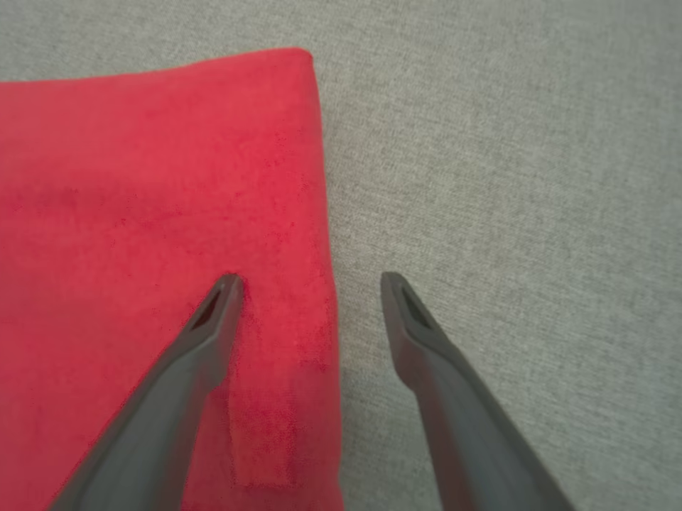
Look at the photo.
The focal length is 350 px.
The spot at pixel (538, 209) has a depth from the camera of 6 in.
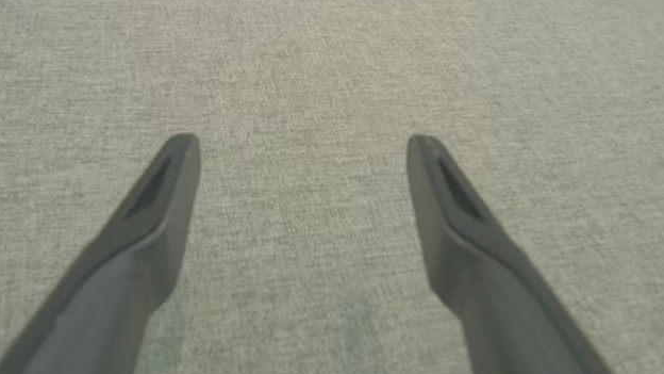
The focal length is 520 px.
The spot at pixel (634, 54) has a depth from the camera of 10 in.
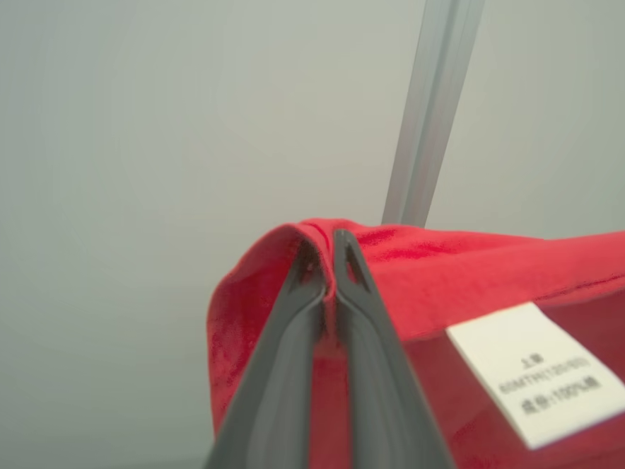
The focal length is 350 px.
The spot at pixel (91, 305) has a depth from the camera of 14 in.
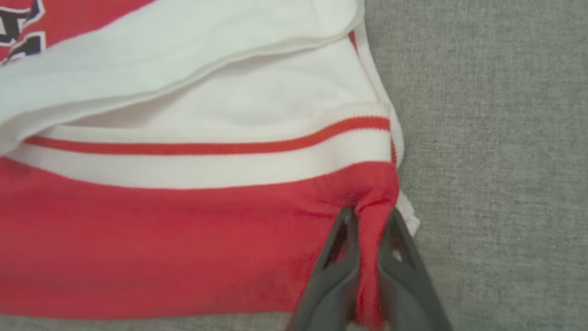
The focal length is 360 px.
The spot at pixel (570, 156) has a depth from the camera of 4 in.
